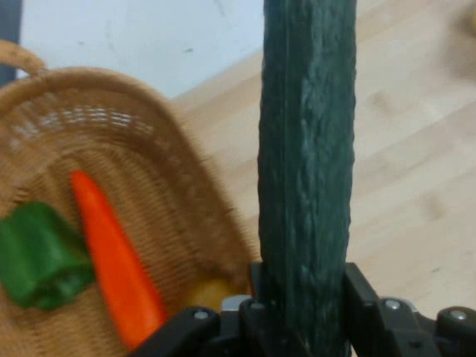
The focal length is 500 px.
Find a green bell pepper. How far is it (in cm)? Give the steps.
Location: (41, 262)
Edges: (12, 212), (66, 302)
Span in the image = sqrt((66 - 12)**2 + (302 - 212)**2) = 105 px
Real span ~ 8.6 cm
Depth = focal length * real span / span in the image = 500 * 8.6 / 105 = 41.0 cm
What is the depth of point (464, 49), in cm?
42.7
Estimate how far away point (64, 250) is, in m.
0.396
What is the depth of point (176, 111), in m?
0.393
